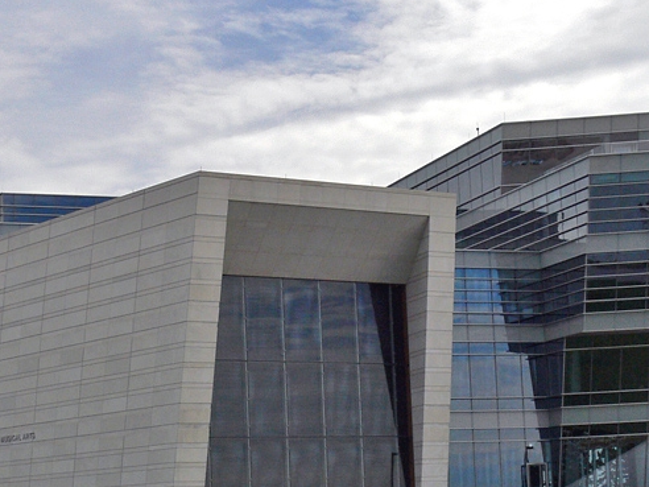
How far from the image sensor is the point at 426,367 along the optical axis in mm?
45738

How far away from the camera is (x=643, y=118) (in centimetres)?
6638

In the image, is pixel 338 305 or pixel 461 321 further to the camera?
pixel 461 321

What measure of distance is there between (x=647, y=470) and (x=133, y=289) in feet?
88.1

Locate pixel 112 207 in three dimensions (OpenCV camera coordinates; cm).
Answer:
(-784, -131, 4608)

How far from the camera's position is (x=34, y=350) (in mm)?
48141

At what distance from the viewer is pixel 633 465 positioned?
188 ft

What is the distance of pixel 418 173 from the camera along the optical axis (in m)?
75.6

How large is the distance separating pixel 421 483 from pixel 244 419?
22.7ft

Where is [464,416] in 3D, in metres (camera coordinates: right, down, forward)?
(6.46, 7.94, 56.73)

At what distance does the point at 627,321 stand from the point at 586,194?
5.96 m

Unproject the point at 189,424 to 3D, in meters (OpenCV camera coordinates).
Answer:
(-4.58, 6.12, 41.77)

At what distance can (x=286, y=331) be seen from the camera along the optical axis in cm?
4610

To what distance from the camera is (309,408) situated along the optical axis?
4565 centimetres

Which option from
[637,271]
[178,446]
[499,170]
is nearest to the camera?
[178,446]

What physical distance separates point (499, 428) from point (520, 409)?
4.69 ft

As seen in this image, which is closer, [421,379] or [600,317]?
[421,379]

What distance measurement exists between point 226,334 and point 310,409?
4.22 meters

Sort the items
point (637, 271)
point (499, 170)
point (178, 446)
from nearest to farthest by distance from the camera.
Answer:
point (178, 446)
point (637, 271)
point (499, 170)

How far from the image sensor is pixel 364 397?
1835 inches

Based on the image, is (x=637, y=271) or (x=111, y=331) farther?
(x=637, y=271)

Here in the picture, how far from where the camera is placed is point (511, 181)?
65816mm

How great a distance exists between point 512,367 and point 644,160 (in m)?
11.2
